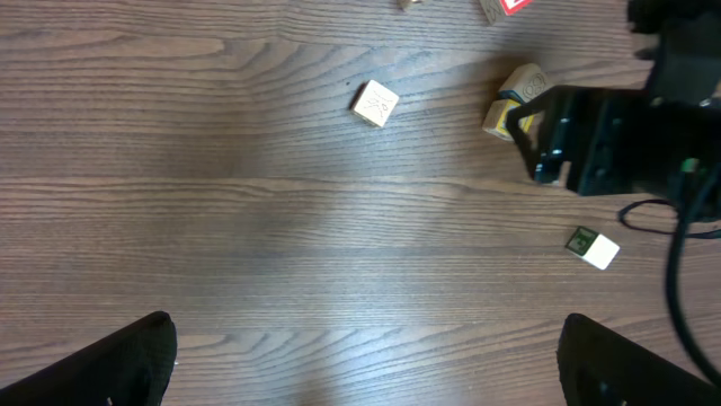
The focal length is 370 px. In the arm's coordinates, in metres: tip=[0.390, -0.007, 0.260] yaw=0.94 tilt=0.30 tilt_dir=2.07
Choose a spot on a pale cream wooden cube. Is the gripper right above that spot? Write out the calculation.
Pale cream wooden cube: pixel (376, 102)
Where the gripper would land: (324, 188)
Error right in the image ≈ 0.044 m
Error up in the image ≈ 0.078 m
Image right, in the arm's axes = (cos(yaw), sin(yaw)) = (cos(0.94), sin(0.94)) = (0.590, 0.808)
Image up, in the arm's axes = (-sin(yaw), cos(yaw)) = (-0.808, 0.590)
Move = error right × image right + error up × image up = 0.044 × (0.590, 0.808) + 0.078 × (-0.808, 0.590) = (-0.037, 0.082) m
Target = tip + move = (0.390, -0.007) + (-0.037, 0.082) = (0.353, 0.075) m
Distance to move = √((-0.037)² + 0.082²) = 0.090 m
Lined up (within 0.02 m)? 0.090 ≥ 0.02, so no
